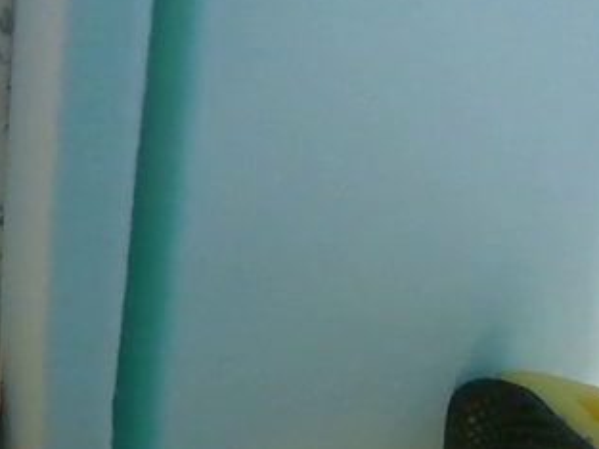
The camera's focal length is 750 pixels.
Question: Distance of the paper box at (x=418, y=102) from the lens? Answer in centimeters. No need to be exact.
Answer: approximately 8 cm

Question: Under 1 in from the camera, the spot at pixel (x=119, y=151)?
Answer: no

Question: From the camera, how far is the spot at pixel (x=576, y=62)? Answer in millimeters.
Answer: approximately 88 mm

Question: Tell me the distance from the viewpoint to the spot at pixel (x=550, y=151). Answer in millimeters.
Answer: approximately 91 mm

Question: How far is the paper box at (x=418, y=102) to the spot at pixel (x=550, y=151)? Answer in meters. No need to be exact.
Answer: approximately 0.02 m

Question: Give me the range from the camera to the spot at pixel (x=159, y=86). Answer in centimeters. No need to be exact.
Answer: approximately 7 cm

